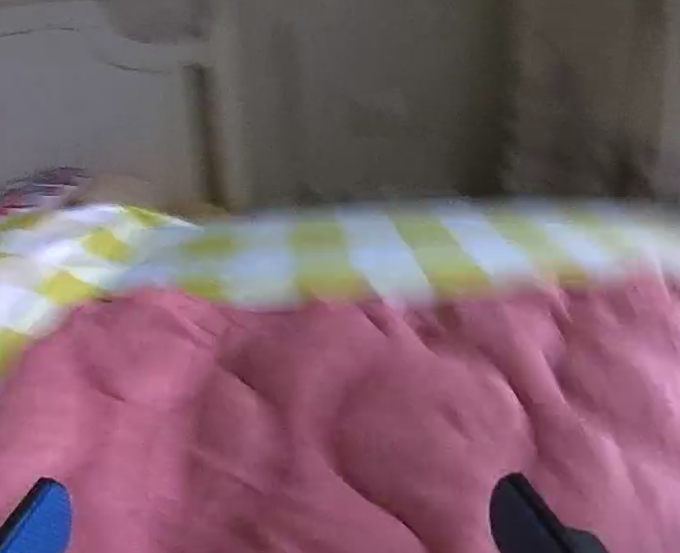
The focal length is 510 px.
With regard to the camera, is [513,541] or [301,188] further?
[301,188]

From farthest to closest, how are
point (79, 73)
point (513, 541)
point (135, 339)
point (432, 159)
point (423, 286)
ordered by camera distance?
1. point (432, 159)
2. point (79, 73)
3. point (423, 286)
4. point (135, 339)
5. point (513, 541)

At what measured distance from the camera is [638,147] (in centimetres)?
74.1

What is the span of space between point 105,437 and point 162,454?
0.069 ft

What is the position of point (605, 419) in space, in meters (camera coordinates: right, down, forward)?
(0.103, 0.051, 0.170)

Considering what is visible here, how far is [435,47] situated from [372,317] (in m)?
1.048

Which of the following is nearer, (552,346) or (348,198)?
(552,346)

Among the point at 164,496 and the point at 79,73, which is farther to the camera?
the point at 79,73

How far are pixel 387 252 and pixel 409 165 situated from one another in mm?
810

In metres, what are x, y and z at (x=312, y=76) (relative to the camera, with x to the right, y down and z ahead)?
(-0.054, -0.457, 1.092)

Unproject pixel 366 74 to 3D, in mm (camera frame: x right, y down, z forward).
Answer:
(69, -466, 1108)

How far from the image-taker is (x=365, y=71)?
1.105 metres

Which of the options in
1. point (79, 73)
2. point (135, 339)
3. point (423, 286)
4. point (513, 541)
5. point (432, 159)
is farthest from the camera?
point (432, 159)

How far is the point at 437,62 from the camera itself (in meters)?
1.116

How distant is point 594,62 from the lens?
2.673 ft

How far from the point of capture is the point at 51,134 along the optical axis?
101.7 centimetres

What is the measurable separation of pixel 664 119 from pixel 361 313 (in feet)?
2.137

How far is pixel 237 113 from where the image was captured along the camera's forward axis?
3.557 ft

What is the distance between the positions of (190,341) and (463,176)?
1.116 metres

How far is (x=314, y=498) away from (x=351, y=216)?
1.356 ft

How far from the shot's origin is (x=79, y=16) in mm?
939

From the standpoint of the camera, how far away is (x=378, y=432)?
0.168 meters

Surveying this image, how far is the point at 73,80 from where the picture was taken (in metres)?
0.989
